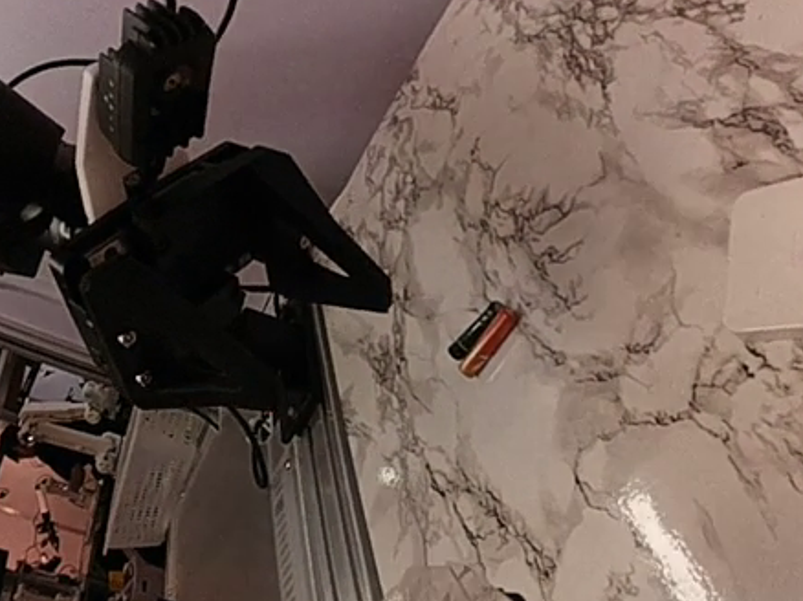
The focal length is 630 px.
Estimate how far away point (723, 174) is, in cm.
23.0
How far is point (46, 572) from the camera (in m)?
2.796
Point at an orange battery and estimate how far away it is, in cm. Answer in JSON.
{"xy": [505, 321], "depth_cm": 32.4}
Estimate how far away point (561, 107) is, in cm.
35.4
